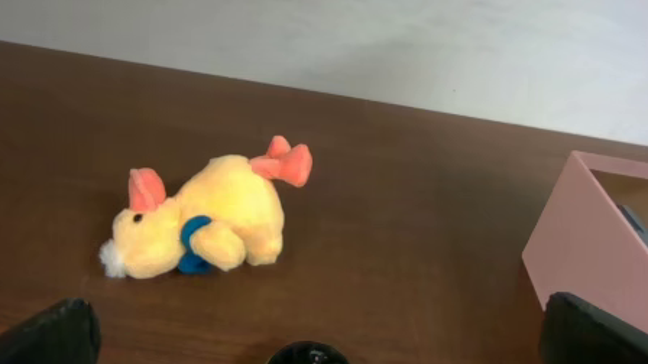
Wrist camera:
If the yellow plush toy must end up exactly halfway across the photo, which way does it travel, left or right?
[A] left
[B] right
B
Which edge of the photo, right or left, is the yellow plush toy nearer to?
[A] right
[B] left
B
